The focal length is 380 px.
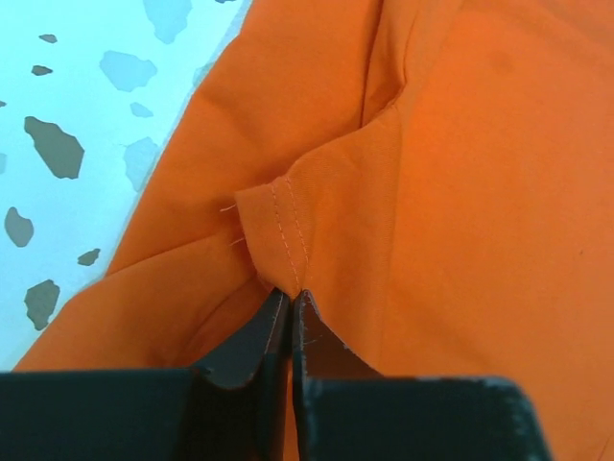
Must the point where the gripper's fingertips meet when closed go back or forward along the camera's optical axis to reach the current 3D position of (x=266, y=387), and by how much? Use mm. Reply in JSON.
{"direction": "back", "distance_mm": 69}

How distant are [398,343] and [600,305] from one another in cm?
13.2

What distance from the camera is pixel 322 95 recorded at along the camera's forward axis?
0.16m

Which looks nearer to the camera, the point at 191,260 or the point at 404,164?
the point at 191,260

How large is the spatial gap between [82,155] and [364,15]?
0.421 feet

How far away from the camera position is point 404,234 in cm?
17.7

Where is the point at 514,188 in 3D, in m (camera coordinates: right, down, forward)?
(0.104, -0.023, 0.192)

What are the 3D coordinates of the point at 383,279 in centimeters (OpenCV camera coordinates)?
(3.0, 2.0, 16.0)

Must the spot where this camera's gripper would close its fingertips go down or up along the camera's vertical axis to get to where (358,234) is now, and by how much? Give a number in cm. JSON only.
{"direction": "up", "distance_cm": 2.4}

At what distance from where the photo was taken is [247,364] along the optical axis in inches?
3.04

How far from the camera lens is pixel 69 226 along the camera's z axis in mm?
140

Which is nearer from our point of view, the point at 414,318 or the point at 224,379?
the point at 224,379

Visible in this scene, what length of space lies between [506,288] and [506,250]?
0.02 metres

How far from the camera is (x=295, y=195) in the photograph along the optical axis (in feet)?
0.47

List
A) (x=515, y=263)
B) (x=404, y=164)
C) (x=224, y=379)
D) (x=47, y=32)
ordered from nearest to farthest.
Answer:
(x=224, y=379) < (x=47, y=32) < (x=404, y=164) < (x=515, y=263)

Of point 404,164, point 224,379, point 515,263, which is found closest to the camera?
point 224,379

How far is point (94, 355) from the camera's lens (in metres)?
0.14

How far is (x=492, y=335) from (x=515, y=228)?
0.190 ft

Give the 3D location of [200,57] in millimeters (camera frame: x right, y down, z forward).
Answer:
(-45, -70, 147)

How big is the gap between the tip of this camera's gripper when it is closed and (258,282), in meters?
0.02

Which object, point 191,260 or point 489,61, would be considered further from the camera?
point 489,61

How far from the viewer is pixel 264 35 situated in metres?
0.15

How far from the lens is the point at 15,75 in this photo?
0.13m

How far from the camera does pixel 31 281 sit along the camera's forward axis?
0.14 metres

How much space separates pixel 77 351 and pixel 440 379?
0.470 ft

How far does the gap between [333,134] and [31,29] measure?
0.382ft

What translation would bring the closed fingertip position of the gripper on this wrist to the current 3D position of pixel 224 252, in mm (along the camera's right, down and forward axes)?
(-27, -17, 0)
